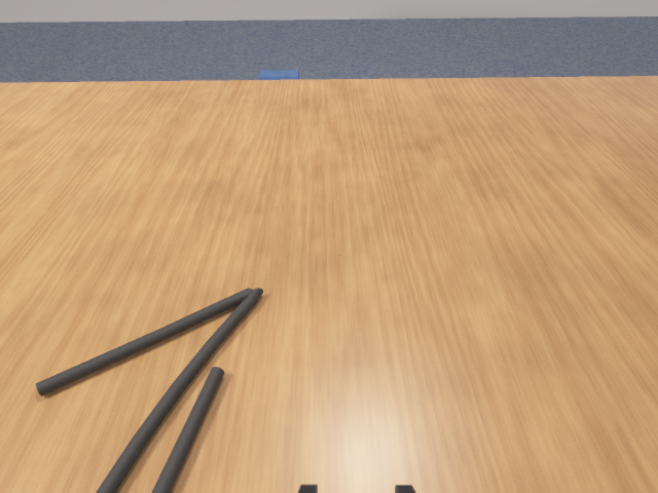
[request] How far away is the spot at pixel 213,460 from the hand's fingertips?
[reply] 3.0 inches
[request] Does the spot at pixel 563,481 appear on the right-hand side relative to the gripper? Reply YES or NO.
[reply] YES
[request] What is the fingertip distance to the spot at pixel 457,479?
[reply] 2.5 inches
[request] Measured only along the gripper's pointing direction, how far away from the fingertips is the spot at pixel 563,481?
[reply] 1.5 inches
